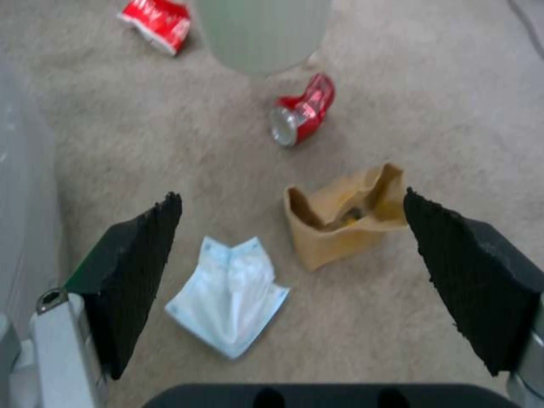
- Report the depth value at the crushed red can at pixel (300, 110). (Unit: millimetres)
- It's about 457 millimetres away.
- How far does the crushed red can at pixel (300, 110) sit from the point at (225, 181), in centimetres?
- My estimate is 15.4 centimetres.
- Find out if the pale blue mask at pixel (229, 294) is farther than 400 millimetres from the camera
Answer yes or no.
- no
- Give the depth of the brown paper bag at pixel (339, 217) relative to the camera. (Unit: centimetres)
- Estimated at 37.4 centimetres.
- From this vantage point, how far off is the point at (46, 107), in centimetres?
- It's 44.2 centimetres away.
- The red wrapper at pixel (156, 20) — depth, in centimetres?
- The red wrapper at pixel (156, 20) sits about 56.5 centimetres away.
